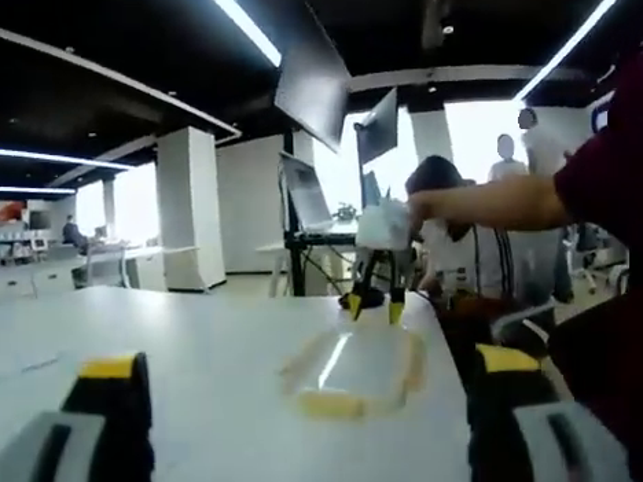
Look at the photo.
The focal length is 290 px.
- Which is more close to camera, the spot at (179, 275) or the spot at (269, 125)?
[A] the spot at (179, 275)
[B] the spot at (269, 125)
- A
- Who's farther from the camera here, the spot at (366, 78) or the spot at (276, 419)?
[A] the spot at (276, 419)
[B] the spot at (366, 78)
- B
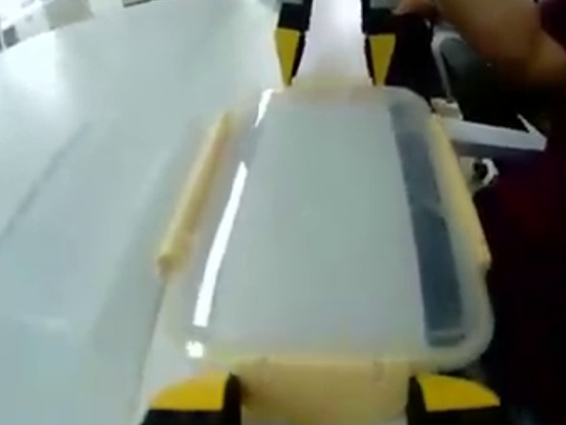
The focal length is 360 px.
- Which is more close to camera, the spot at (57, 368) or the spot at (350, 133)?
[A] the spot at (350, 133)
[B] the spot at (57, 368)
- B
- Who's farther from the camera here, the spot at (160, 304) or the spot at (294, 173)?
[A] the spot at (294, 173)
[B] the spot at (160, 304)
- A
